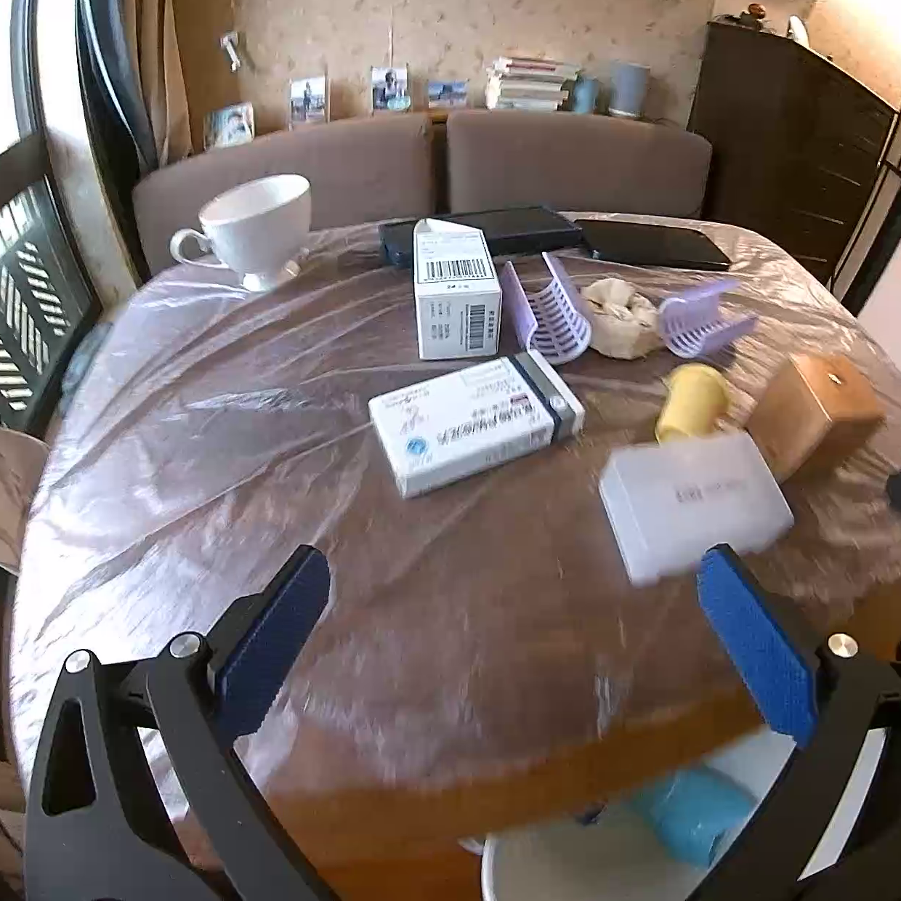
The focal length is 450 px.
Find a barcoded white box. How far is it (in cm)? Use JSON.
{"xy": [455, 297], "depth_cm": 21.2}
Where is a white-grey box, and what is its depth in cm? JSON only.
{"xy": [476, 426], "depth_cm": 19.2}
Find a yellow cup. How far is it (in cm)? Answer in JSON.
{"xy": [692, 399], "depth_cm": 19.8}
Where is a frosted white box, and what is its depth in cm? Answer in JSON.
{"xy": [692, 503], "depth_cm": 16.4}
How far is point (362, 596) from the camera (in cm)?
15.6
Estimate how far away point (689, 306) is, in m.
0.247
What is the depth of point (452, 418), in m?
0.194
